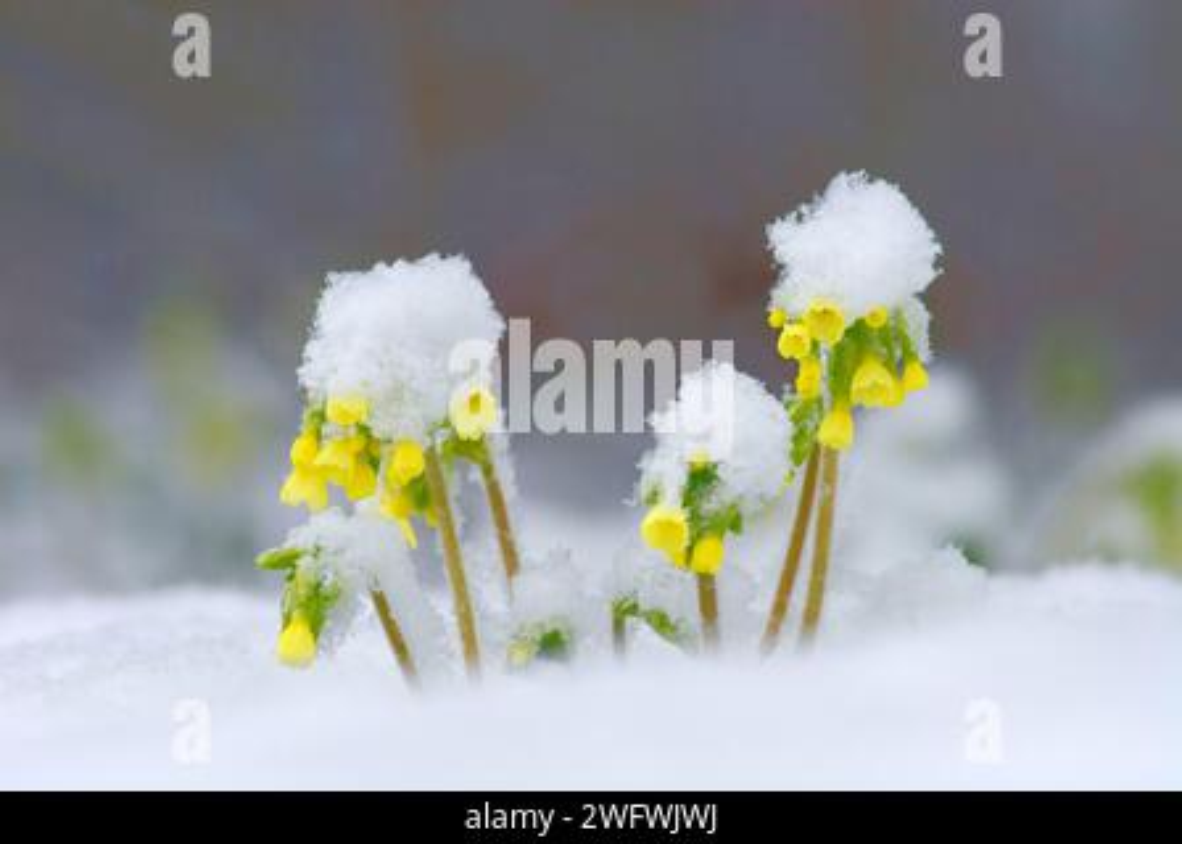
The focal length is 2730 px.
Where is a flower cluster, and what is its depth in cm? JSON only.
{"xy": [386, 420], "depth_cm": 60.2}
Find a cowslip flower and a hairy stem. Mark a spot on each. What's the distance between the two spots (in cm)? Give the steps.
Cowslip flower: pixel (850, 338), depth ≈ 60.7 cm
Hairy stem: pixel (455, 563), depth ≈ 63.0 cm
Difference in the image plane ≈ 10.3 cm
Depth difference = 63.0 - 60.7 = 2.3 cm
Straight-line distance = √(difference in the image plane² + depth difference²) = √(10.3² + 2.3²) = 10.6 cm
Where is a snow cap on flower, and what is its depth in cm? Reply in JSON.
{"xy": [402, 341], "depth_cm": 61.5}
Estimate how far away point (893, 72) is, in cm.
78.2
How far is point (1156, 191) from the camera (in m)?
0.774
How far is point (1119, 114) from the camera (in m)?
0.770
